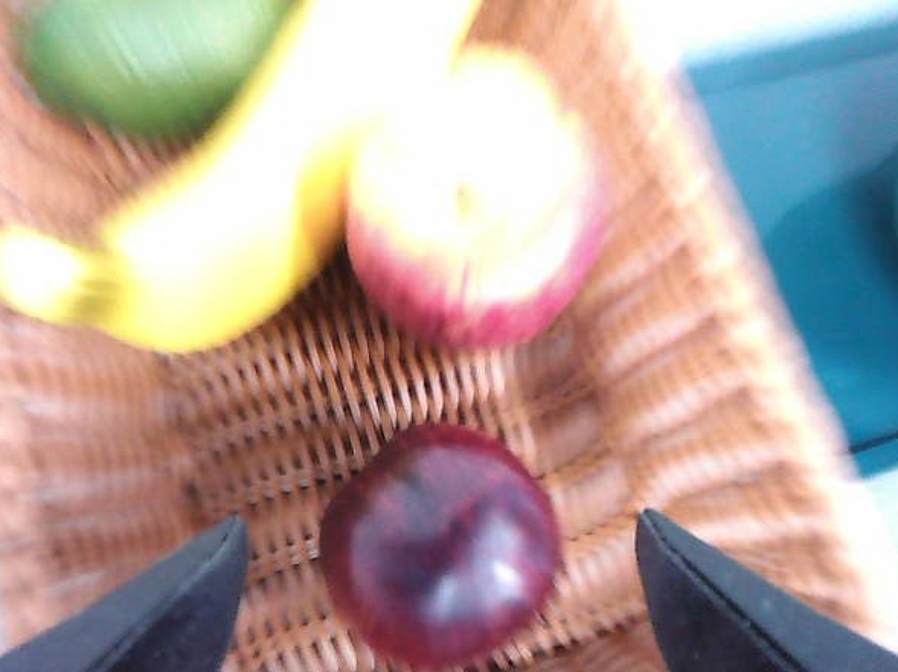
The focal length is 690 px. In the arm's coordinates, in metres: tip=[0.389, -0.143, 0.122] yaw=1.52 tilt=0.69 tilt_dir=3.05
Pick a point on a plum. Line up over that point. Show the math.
Plum: at (441, 546)
Spot straight below the gripper: (443, 547)
Error right in the image ≈ -0.001 m
Error up in the image ≈ 0.001 m
Image right, in the arm's axes = (cos(yaw), sin(yaw)) = (cos(1.52), sin(1.52)) = (0.051, 0.999)
Image up, in the arm's axes = (-sin(yaw), cos(yaw)) = (-0.999, 0.051)
Move = error right × image right + error up × image up = -0.001 × (0.051, 0.999) + 0.001 × (-0.999, 0.051) = (-0.001, -0.001) m
New position = tip + move = (0.389, -0.143) + (-0.001, -0.001) = (0.388, -0.144) m
Length of the move = √((-0.001)² + (-0.001)²) = 0.001 m
Already lined up (within 0.02 m)? 0.001 < 0.02, so yes
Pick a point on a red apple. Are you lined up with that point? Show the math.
Red apple: at (471, 200)
Spot straight below the gripper: (443, 547)
Error right in the image ≈ 0.006 m
Error up in the image ≈ 0.082 m
Image right, in the arm's axes = (cos(yaw), sin(yaw)) = (cos(1.52), sin(1.52)) = (0.051, 0.999)
Image up, in the arm's axes = (-sin(yaw), cos(yaw)) = (-0.999, 0.051)
Move = error right × image right + error up × image up = 0.006 × (0.051, 0.999) + 0.082 × (-0.999, 0.051) = (-0.082, 0.010) m
New position = tip + move = (0.389, -0.143) + (-0.082, 0.010) = (0.307, -0.133) m
Length of the move = √((-0.082)² + 0.010²) = 0.083 m
Lined up (within 0.02 m)? 0.083 ≥ 0.02, so no
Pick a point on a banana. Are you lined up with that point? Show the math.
Banana: at (206, 229)
Spot straight below the gripper: (443, 547)
Error right in the image ≈ -0.060 m
Error up in the image ≈ 0.077 m
Image right, in the arm's axes = (cos(yaw), sin(yaw)) = (cos(1.52), sin(1.52)) = (0.051, 0.999)
Image up, in the arm's axes = (-sin(yaw), cos(yaw)) = (-0.999, 0.051)
Move = error right × image right + error up × image up = -0.060 × (0.051, 0.999) + 0.077 × (-0.999, 0.051) = (-0.080, -0.056) m
New position = tip + move = (0.389, -0.143) + (-0.080, -0.056) = (0.309, -0.199) m
Length of the move = √((-0.080)² + (-0.056)²) = 0.098 m
Lined up (within 0.02 m)? 0.098 ≥ 0.02, so no
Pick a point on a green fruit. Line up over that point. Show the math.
Green fruit: at (145, 52)
Spot straight below the gripper: (443, 547)
Error right in the image ≈ -0.083 m
Error up in the image ≈ 0.134 m
Image right, in the arm's axes = (cos(yaw), sin(yaw)) = (cos(1.52), sin(1.52)) = (0.051, 0.999)
Image up, in the arm's axes = (-sin(yaw), cos(yaw)) = (-0.999, 0.051)
Move = error right × image right + error up × image up = -0.083 × (0.051, 0.999) + 0.134 × (-0.999, 0.051) = (-0.138, -0.076) m
New position = tip + move = (0.389, -0.143) + (-0.138, -0.076) = (0.251, -0.219) m
Length of the move = √((-0.138)² + (-0.076)²) = 0.158 m
Already lined up (within 0.02 m)? 0.158 ≥ 0.02, so no
